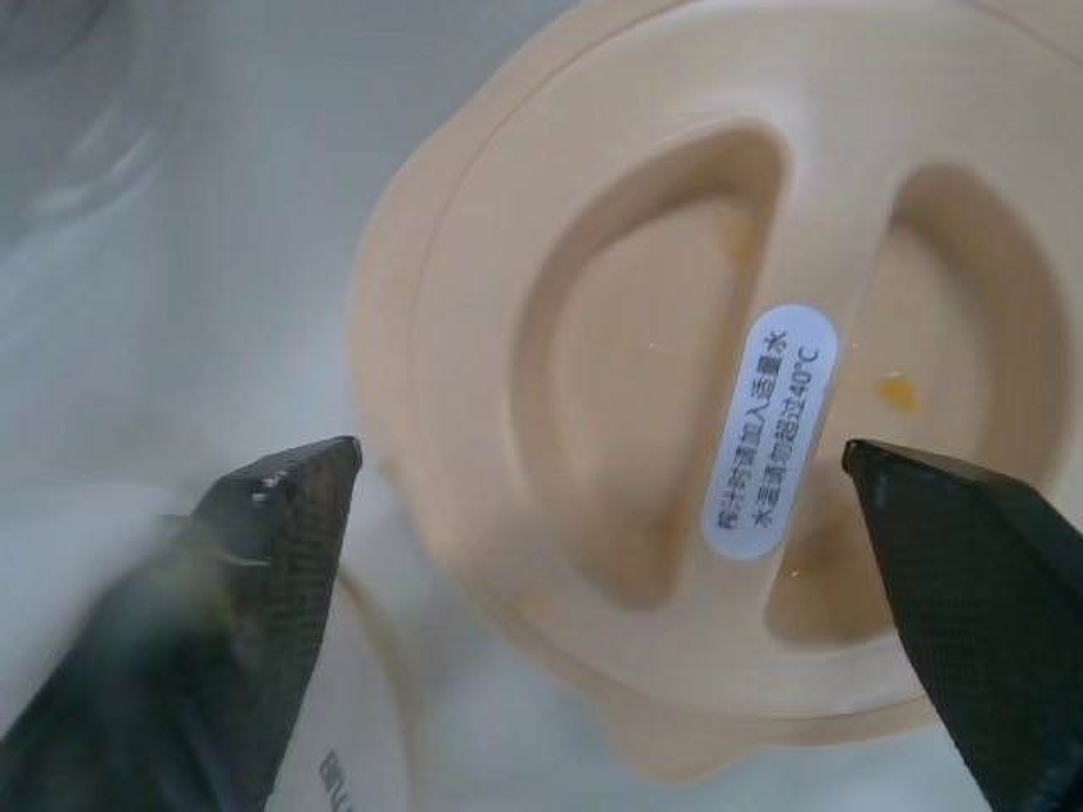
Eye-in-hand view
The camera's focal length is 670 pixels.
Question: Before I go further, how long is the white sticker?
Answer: 3.9 cm.

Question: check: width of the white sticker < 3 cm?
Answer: Yes.

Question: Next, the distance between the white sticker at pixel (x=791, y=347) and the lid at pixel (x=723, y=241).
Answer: 2.1 cm.

